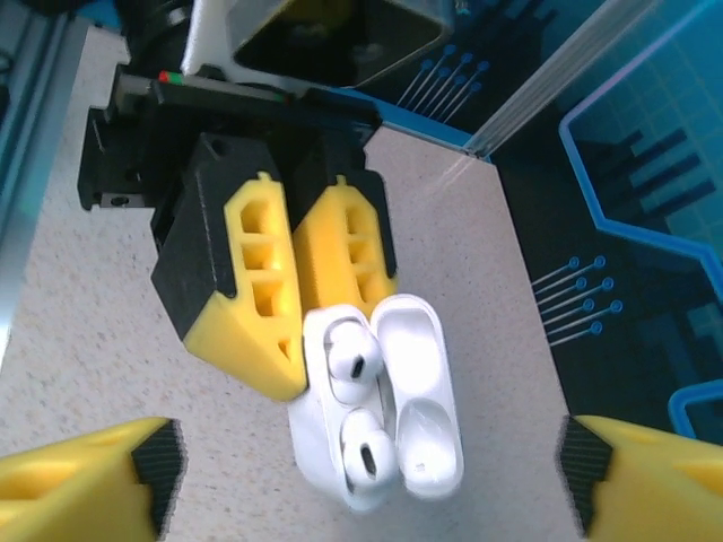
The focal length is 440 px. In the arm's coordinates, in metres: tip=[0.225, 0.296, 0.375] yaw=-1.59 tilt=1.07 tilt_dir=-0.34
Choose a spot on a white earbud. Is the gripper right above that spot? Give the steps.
White earbud: pixel (367, 446)
Spot straight below the gripper: (151, 508)
Offset right in the picture ≈ 0.017 m
Offset up in the picture ≈ 0.003 m
Picture right, in the arm's axes = (cos(yaw), sin(yaw)) = (cos(-1.59), sin(-1.59)) = (-0.019, -1.000)
Picture up, in the arm's axes = (-sin(yaw), cos(yaw)) = (1.000, -0.019)
Move = offset right × picture right + offset up × picture up = 0.017 × (-0.019, -1.000) + 0.003 × (1.000, -0.019) = (0.003, -0.017) m
Target = tip + move = (0.225, 0.296) + (0.003, -0.017) = (0.228, 0.279) m
Length of the move = √(0.003² + (-0.017)²) = 0.017 m
Lined up (within 0.02 m)? 0.017 < 0.02, so yes
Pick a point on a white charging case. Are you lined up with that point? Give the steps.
White charging case: pixel (420, 418)
Spot straight below the gripper: (151, 508)
Offset right in the picture ≈ 0.031 m
Offset up in the picture ≈ 0.012 m
Picture right, in the arm's axes = (cos(yaw), sin(yaw)) = (cos(-1.59), sin(-1.59)) = (-0.019, -1.000)
Picture up, in the arm's axes = (-sin(yaw), cos(yaw)) = (1.000, -0.019)
Move = offset right × picture right + offset up × picture up = 0.031 × (-0.019, -1.000) + 0.012 × (1.000, -0.019) = (0.011, -0.031) m
Target = tip + move = (0.225, 0.296) + (0.011, -0.031) = (0.236, 0.265) m
Length of the move = √(0.011² + (-0.031)²) = 0.033 m
Lined up (within 0.02 m)? 0.033 ≥ 0.02, so no
